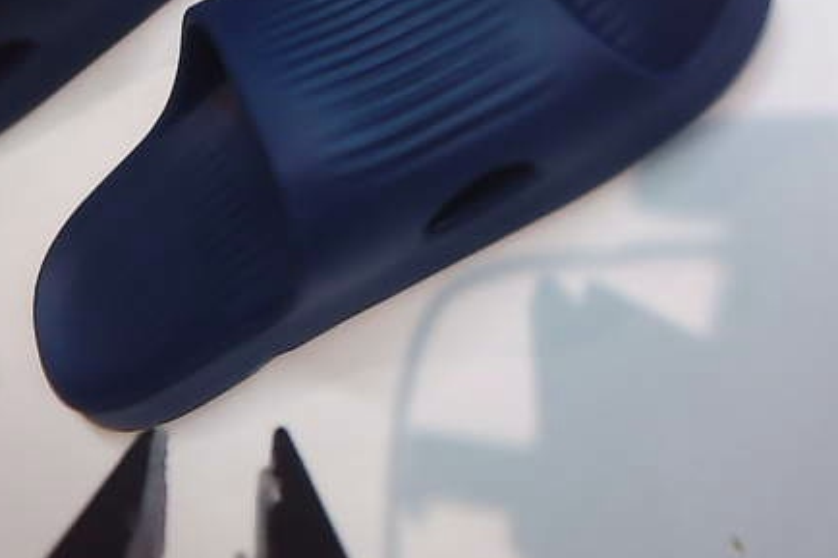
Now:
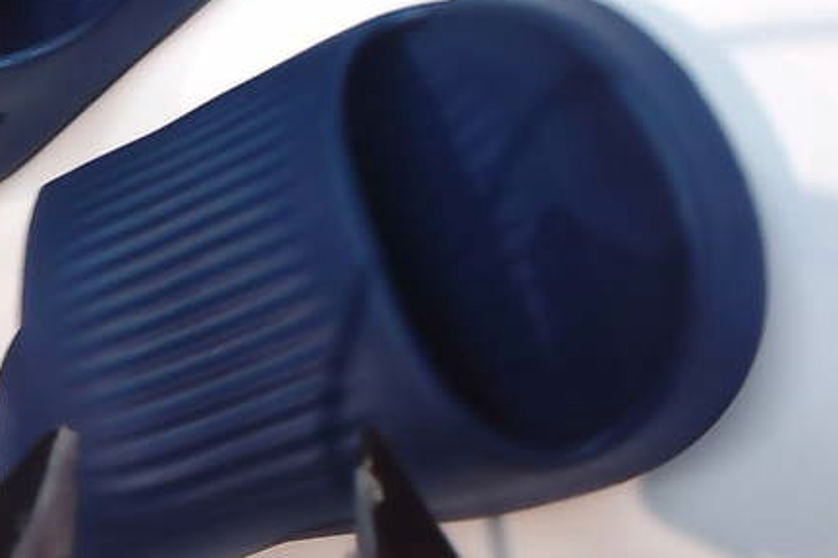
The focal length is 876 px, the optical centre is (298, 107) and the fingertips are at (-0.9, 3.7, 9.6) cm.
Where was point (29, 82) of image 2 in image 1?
[81, 4]
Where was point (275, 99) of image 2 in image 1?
out of view
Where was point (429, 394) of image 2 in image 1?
[598, 50]
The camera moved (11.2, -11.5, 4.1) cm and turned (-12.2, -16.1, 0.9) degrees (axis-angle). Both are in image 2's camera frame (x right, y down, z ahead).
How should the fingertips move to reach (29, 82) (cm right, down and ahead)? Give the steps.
Same point in image 1: (81, 4)
Lens distortion: small
With the camera's turn undone = (81, 4) rotated by (12.2, 16.1, -0.9) degrees = (325, -186)
Parallax in x = 325 - 29 = 296 px
Pixels from centre = 325 - 298 = 27 px
Depth = (focal length * move right - pixels from centre * move ahead) / parallax = (876 * 11.2 - 27 * 4.1) / 296 = (9811.2 - 110.7) / 296 = 9700.5 / 296 = 32.8 cm
Right of the camera = (x - centre x) * depth / focal length = (29 - 298) * 32.8 / 876 = -10.1 cm
Down from the camera = (y - centre y) * depth / focal length = (82 - 107) * 32.8 / 876 = -0.9 cm
From the fingertips = (right, down, depth) - fingertips = (-10.1, -0.9, 32.8) - (-0.9, 3.7, 9.6) = (-9.2, -4.6, 23.2) cm
Is that point where the fingertips would close? no
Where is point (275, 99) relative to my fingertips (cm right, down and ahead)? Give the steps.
Same point in image 1: out of view, so can't triangulate
Estimated depth ~ 19.7 cm
Right of the camera = (x - centre x) * depth / focal length = (275 - 298) * 19.7 / 876 = -0.5 cm
Down from the camera = (y - centre y) * depth / focal length = (99 - 107) * 19.7 / 876 = -0.2 cm
From the fingertips = (right, down, depth) - fingertips = (-0.5, -0.2, 19.7) - (-0.9, 3.7, 9.6) = (0.4, -3.9, 10.1) cm
Is that point where the fingertips would close? no
